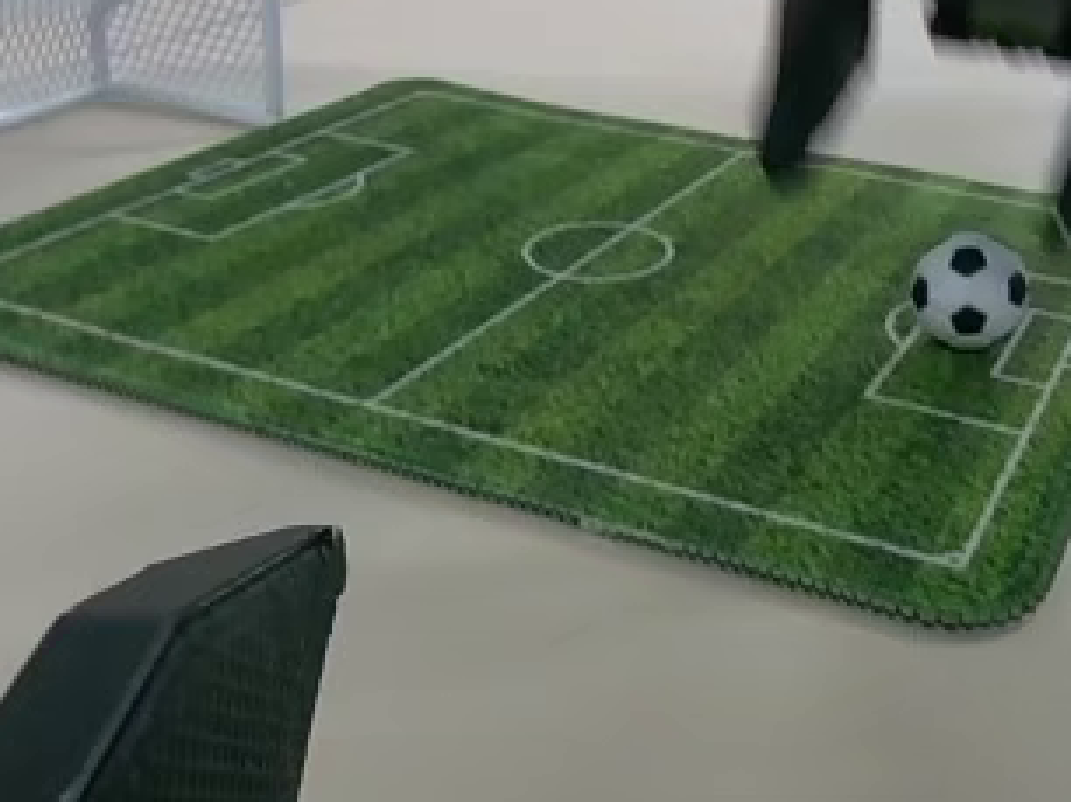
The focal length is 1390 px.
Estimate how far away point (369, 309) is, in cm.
27.0
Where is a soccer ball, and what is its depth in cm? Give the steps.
Position in the image: (967, 292)
Endpoints: (911, 290), (1027, 290)
Apparent span = 1027 − 911 = 116 px
Actual span ≈ 2.3 cm
Depth = focal length × actual span ÷ apparent span = 1390 × 2.3 ÷ 116 = 27.6 cm
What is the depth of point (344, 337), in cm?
25.8
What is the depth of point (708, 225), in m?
0.321
